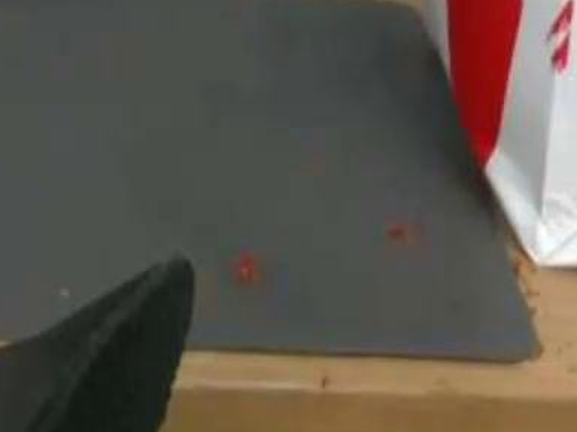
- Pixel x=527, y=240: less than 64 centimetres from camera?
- yep
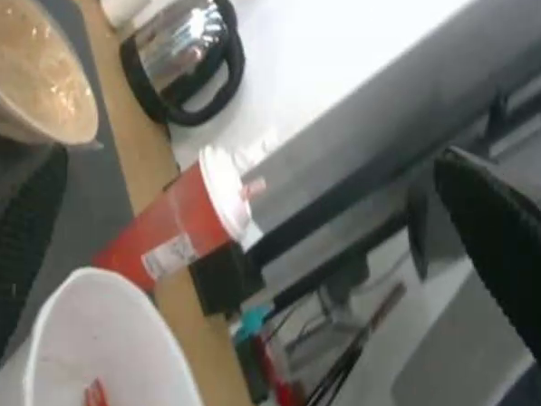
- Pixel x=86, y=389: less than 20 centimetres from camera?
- nope
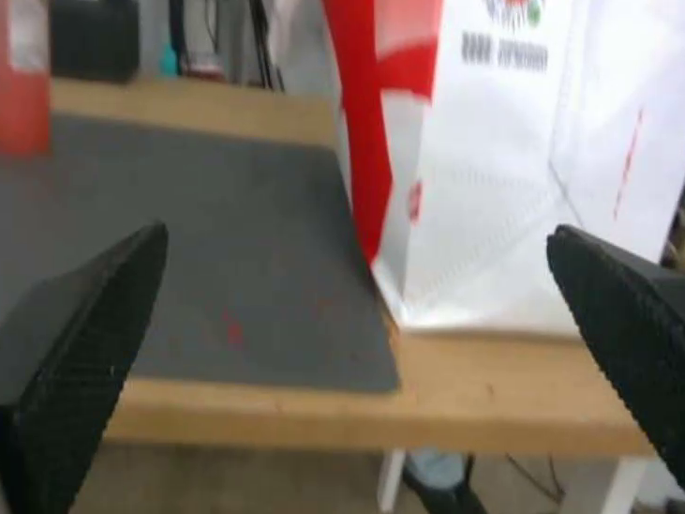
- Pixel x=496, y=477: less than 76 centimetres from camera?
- nope
